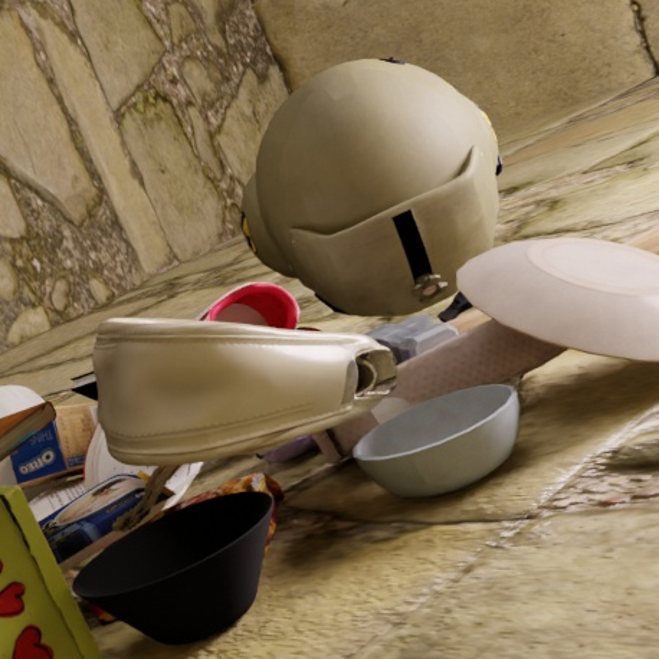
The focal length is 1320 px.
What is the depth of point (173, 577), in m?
0.72
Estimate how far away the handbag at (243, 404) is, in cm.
86.3
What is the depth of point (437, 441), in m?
0.80
